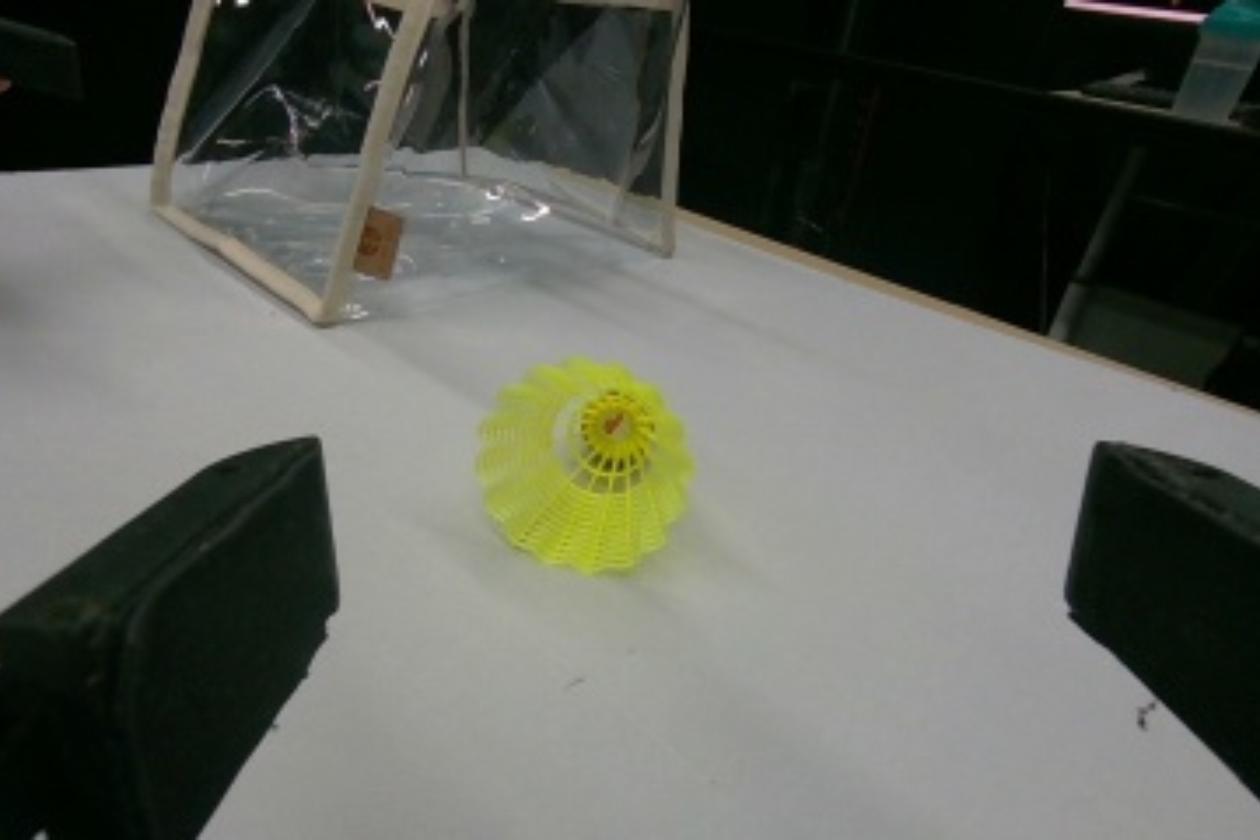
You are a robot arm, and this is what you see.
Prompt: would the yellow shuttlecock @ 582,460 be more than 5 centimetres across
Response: Yes

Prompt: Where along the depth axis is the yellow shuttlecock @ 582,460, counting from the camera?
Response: Approximately 0.261 metres

